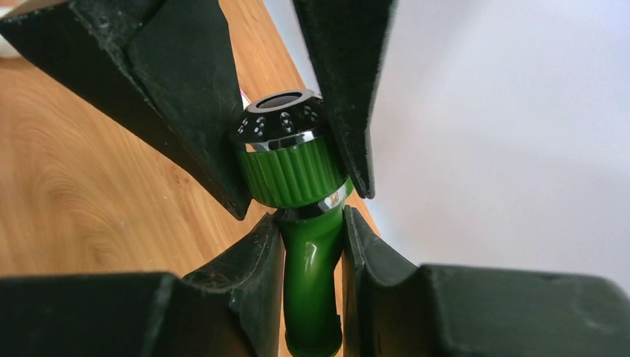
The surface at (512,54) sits 564 mm from the camera.
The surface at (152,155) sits 312 mm from the camera.
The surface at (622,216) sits 526 mm from the camera.
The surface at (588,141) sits 536 mm from the camera.
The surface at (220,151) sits 99 mm from the camera.
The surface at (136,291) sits 33 mm from the camera.
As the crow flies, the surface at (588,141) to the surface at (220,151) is 664 mm.
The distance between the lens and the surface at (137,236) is 264 mm.
